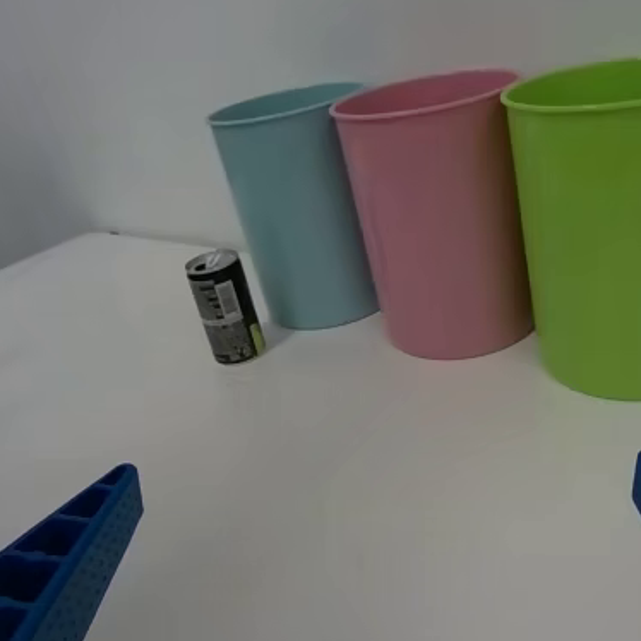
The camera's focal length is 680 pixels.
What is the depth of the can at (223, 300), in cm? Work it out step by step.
True span: about 11.2 cm
Edges: (208, 252), (244, 361)
Span in pixels = sqrt((244 - 208)^2 + (361 - 252)^2) = 115 px
Depth = focal length * true span / span in pixels = 680 * 11.2 / 115 = 66.2 cm
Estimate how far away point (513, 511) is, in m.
0.422
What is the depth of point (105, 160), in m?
1.008
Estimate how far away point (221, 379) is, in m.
0.640
